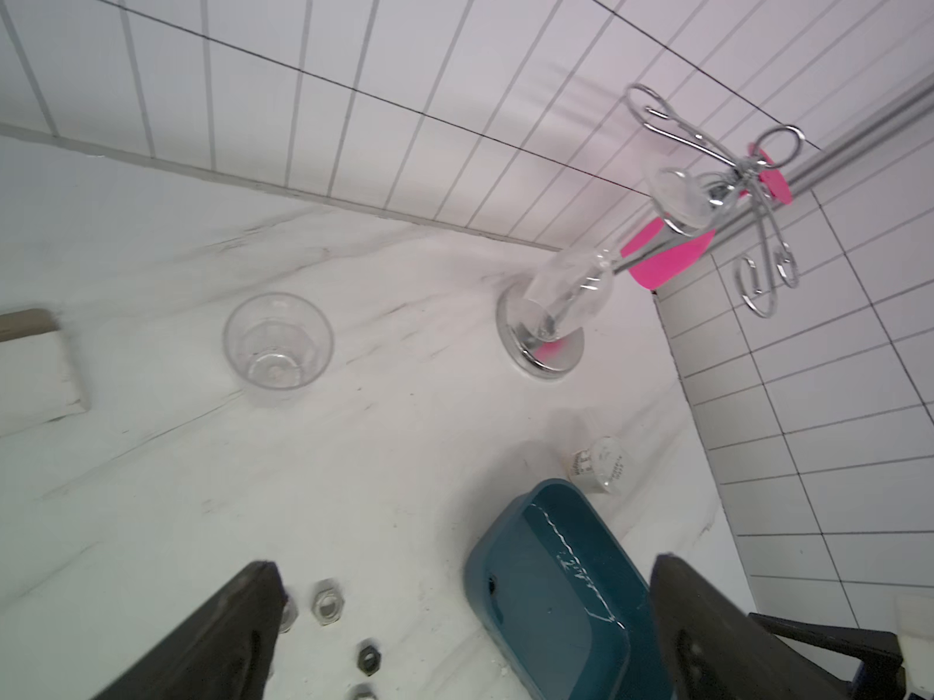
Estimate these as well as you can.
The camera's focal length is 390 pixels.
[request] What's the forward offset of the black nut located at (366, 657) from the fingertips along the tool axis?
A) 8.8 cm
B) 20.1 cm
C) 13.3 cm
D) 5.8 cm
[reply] C
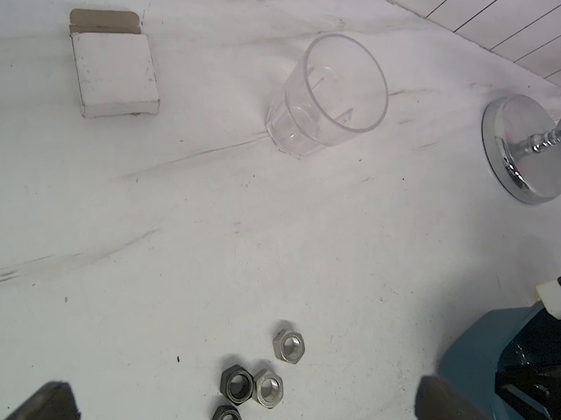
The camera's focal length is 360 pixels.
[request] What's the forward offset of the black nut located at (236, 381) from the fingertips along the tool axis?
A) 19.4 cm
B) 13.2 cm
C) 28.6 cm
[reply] B
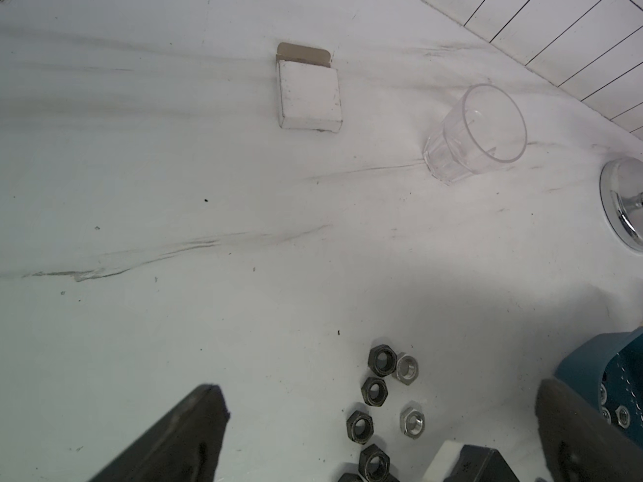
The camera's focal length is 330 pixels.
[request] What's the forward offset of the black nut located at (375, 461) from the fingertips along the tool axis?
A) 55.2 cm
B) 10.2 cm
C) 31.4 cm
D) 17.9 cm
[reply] B
